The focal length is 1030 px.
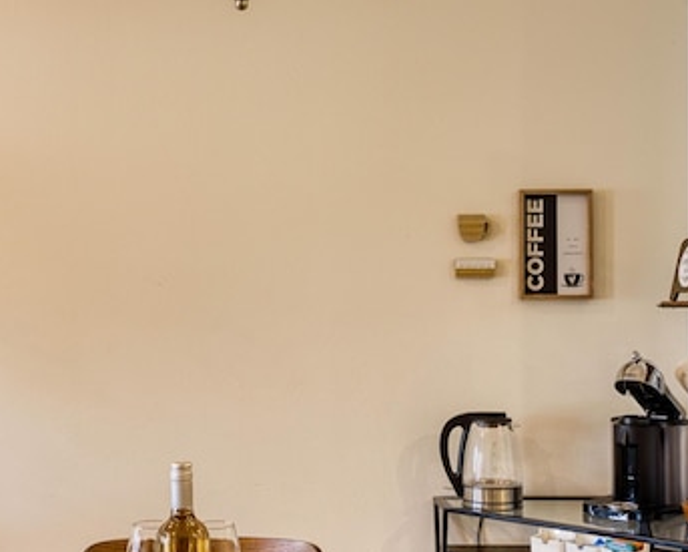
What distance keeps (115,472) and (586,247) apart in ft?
4.97

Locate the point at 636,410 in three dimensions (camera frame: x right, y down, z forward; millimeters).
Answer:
(842, 390, 3046)

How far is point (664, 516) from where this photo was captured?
8.98 ft

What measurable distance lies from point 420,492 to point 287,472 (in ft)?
1.28

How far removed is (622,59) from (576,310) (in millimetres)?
740

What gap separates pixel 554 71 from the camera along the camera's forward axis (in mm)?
3073

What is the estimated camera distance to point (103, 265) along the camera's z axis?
2.97 m

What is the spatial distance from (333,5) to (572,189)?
876 mm

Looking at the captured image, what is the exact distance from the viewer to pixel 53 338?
9.67ft

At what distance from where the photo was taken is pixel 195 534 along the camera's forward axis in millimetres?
1458

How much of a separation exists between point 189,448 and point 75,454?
34 centimetres

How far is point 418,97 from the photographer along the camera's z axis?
120 inches

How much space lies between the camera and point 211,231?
299 centimetres

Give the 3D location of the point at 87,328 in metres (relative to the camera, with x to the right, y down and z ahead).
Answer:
(-0.75, 0.15, 2.96)

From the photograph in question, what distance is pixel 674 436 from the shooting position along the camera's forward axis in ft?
9.07

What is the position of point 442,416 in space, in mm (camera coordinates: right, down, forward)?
(283, 409, 3012)

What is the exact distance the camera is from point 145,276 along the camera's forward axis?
117 inches

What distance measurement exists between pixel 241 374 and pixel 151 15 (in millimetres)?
1085
